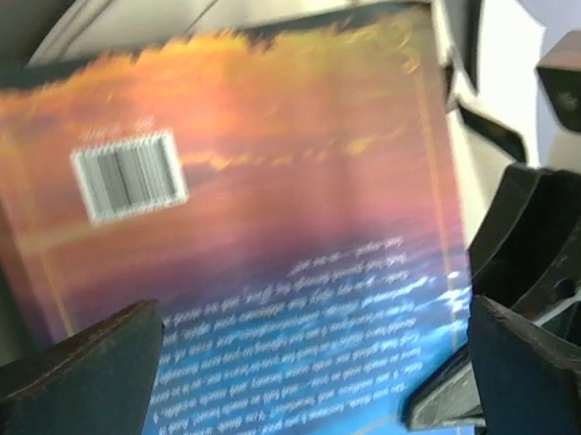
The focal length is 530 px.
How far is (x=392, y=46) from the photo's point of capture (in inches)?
6.84

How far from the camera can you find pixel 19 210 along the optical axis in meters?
0.14

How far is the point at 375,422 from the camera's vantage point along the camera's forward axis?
0.646 ft

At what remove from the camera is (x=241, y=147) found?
0.16m

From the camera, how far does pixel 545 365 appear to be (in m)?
0.09

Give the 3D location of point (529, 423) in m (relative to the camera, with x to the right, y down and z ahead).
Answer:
(0.048, 0.041, 0.102)

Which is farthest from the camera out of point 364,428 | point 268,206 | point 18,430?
point 364,428

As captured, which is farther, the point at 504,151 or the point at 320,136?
the point at 504,151

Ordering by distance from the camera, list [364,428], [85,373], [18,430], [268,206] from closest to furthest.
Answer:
[18,430] → [85,373] → [268,206] → [364,428]

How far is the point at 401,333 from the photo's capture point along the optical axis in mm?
194

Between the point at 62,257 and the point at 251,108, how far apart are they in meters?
0.07

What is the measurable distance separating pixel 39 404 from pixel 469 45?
1.842ft

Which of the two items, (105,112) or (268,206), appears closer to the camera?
(105,112)

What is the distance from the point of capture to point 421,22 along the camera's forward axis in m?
0.18

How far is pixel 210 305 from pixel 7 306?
0.283 ft

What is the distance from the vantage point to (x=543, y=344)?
0.10 meters

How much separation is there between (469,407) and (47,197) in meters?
0.17

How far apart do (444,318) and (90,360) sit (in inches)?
5.45

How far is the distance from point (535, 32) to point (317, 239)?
0.65 metres

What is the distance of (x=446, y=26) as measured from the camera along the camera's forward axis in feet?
1.65

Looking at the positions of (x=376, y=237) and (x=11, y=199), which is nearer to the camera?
(x=11, y=199)

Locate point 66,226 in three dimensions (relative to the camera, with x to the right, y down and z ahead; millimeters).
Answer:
(-61, 3, 146)

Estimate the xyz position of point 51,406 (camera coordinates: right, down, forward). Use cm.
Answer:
(-4.0, 3.2, 8.9)
